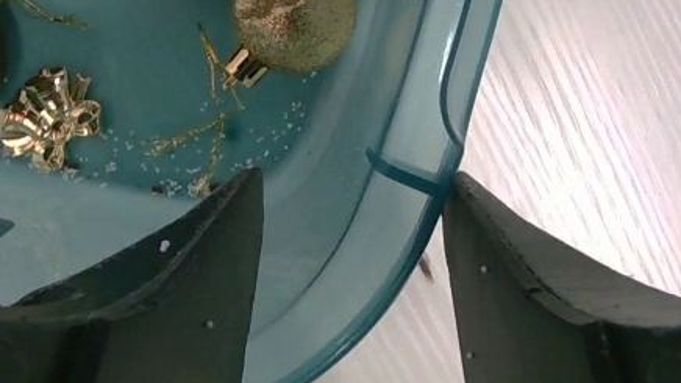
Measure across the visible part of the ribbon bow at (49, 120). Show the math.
True size: about 3.8 cm
Opposite edges: (15, 155), (90, 80)
Size in pixels = sqrt((90 - 15)^2 + (155 - 80)^2) = 106 px
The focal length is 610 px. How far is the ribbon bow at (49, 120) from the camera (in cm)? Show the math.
Distance = focal length * true size / size in pixels = 610 * 3.8 / 106 = 21.9 cm
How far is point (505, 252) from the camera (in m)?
0.09
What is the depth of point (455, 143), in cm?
14.5
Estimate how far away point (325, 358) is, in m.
0.15
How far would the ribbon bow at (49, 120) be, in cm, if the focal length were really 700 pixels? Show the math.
Distance = focal length * true size / size in pixels = 700 * 3.8 / 106 = 25.1 cm
